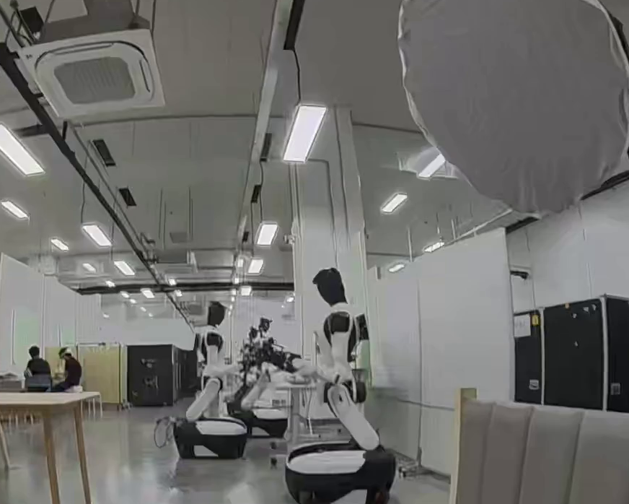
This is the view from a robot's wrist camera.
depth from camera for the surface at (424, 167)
328.1 inches from the camera.
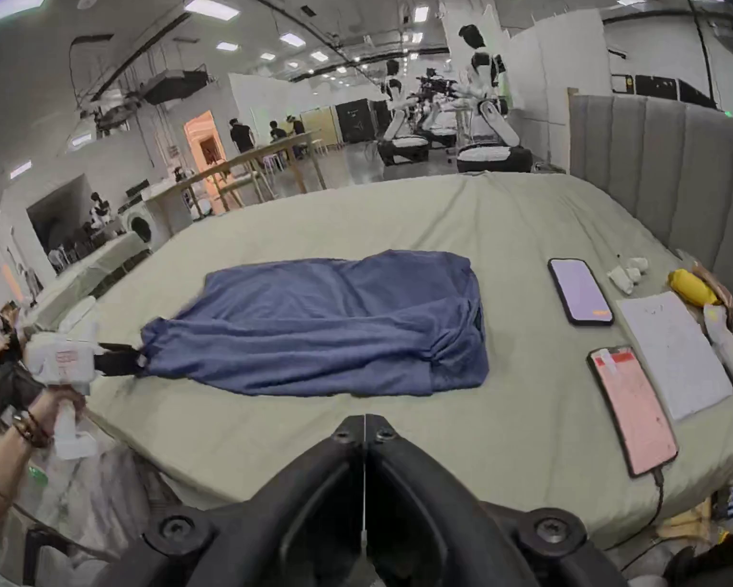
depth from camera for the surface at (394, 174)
128.8 inches from the camera.
